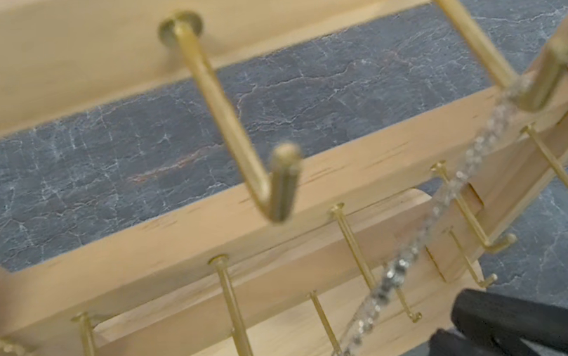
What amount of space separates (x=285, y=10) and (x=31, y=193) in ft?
1.075

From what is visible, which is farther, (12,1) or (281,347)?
(281,347)

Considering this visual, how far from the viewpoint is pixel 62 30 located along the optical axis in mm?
62

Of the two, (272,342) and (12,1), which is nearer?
(12,1)

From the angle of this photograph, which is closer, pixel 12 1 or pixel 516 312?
pixel 12 1

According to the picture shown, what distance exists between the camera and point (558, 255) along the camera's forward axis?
0.335 meters

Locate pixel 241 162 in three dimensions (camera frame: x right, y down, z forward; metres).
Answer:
(-0.005, -0.002, 0.061)

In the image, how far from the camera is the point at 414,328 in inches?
11.72

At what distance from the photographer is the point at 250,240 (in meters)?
0.157

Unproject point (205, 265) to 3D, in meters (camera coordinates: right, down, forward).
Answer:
(-0.025, 0.026, 0.157)

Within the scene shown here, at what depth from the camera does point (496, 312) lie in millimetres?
122

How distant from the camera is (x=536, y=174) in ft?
0.670

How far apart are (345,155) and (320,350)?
168 millimetres

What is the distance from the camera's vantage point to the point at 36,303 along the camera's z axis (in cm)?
14.1

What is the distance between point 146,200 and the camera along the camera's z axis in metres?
0.344

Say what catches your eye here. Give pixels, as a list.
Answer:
- hook [477,33]

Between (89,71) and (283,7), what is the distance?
0.030 meters
